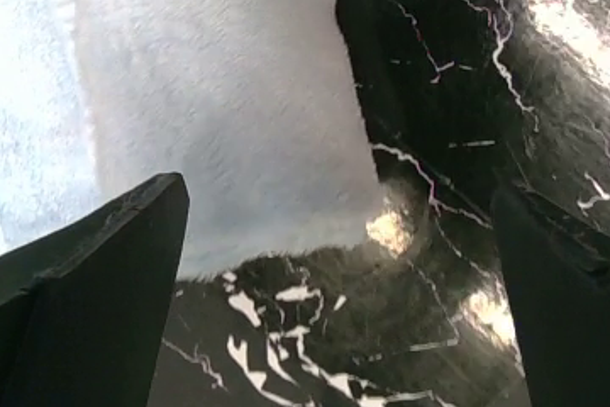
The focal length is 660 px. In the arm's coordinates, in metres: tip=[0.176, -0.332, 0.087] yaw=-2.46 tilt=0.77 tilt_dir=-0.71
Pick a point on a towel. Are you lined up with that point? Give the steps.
Towel: at (170, 41)
Where the gripper would land if lowered vertically: (365, 166)
Offset right in the picture ≈ -0.051 m
Offset up in the picture ≈ 0.035 m
Picture right, in the arm's axes = (cos(yaw), sin(yaw)) = (cos(-2.46), sin(-2.46)) = (-0.777, -0.630)
Picture up, in the arm's axes = (-sin(yaw), cos(yaw)) = (0.630, -0.777)
Move = offset right × picture right + offset up × picture up = -0.051 × (-0.777, -0.630) + 0.035 × (0.630, -0.777) = (0.062, 0.005) m
New position = tip + move = (0.176, -0.332) + (0.062, 0.005) = (0.238, -0.327) m
Distance to move = √(0.062² + 0.005²) = 0.062 m
Lined up (within 0.02 m)? 0.062 ≥ 0.02, so no
